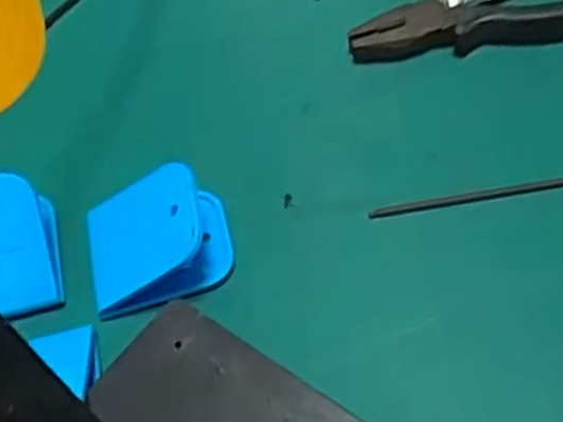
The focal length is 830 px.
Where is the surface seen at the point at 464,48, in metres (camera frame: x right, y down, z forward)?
(0.086, -0.076, 0.380)

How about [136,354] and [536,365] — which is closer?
[136,354]

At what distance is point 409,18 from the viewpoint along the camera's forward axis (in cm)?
38.8

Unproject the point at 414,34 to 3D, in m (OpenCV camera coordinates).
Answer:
(0.062, -0.082, 0.382)

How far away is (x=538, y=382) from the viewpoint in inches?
19.55

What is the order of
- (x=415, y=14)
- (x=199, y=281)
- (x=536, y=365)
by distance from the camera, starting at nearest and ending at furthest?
(x=199, y=281)
(x=415, y=14)
(x=536, y=365)

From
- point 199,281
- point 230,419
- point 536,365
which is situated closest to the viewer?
point 230,419

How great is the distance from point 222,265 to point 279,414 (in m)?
0.075

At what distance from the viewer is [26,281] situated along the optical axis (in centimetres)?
34.1

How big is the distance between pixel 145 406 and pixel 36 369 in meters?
0.098

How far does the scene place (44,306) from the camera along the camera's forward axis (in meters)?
0.342

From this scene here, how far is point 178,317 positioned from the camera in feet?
1.025

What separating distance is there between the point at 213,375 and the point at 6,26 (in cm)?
18.0

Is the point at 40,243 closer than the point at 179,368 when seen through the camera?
No

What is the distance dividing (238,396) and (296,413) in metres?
0.021

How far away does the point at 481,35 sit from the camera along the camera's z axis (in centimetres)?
37.6

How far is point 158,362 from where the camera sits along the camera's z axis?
306 mm

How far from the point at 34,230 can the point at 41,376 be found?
0.144 m

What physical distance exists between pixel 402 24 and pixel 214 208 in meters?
0.125

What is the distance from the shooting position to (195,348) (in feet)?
1.002

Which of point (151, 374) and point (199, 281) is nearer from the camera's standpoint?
point (151, 374)

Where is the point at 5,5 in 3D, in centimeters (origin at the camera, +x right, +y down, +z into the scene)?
(-4.4, -3.3, 14.2)

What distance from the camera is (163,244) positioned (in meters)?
0.329
